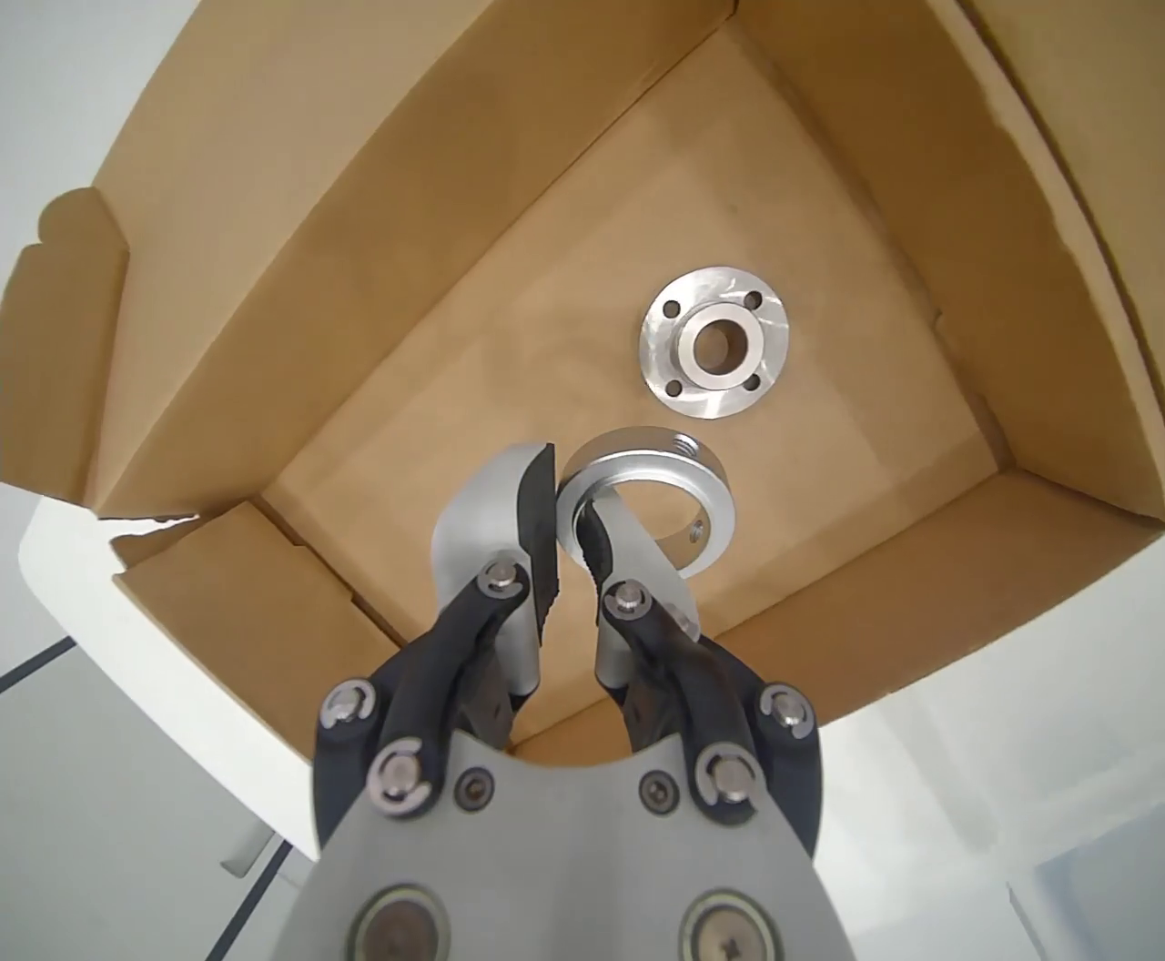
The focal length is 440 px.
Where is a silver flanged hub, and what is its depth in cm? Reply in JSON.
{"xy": [714, 338], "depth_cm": 16.9}
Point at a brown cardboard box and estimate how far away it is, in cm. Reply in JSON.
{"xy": [402, 235], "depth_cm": 14.3}
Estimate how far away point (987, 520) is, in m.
0.160
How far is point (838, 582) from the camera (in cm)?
18.9
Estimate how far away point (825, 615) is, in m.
0.182
